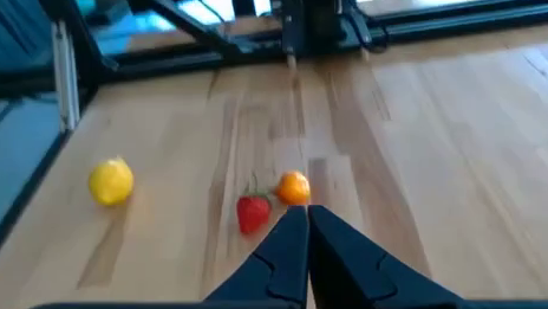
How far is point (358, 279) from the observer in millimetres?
63

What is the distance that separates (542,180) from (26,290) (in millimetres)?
477

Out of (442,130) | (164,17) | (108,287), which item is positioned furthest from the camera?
(164,17)

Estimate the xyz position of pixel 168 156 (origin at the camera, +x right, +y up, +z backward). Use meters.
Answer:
(-0.125, -0.003, -0.450)

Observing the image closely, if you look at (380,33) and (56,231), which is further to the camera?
(380,33)

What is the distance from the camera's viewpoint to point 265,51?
1.876 feet

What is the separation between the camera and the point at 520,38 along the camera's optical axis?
0.524 m

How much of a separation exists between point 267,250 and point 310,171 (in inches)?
12.82

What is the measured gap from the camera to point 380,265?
2.70 inches

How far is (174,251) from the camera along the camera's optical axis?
1.142 feet

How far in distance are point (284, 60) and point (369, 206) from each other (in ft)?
0.988

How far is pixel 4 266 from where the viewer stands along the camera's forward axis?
36.3cm

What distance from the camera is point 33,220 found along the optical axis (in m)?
0.405

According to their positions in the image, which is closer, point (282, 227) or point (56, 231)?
point (282, 227)

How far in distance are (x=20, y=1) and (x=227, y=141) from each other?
2.844 metres

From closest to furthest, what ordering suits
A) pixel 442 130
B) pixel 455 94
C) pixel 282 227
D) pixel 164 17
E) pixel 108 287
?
pixel 282 227 < pixel 108 287 < pixel 442 130 < pixel 455 94 < pixel 164 17

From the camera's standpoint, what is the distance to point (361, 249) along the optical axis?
76 mm

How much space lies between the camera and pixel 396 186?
36.5cm

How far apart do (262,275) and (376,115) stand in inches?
16.01

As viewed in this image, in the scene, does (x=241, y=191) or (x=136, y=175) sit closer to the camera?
(x=241, y=191)

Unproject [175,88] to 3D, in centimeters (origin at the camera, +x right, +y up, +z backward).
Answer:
(-14.6, 9.8, -56.6)

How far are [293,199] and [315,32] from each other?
30.3 centimetres

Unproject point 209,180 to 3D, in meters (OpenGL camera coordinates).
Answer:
(-0.069, -0.028, -0.411)
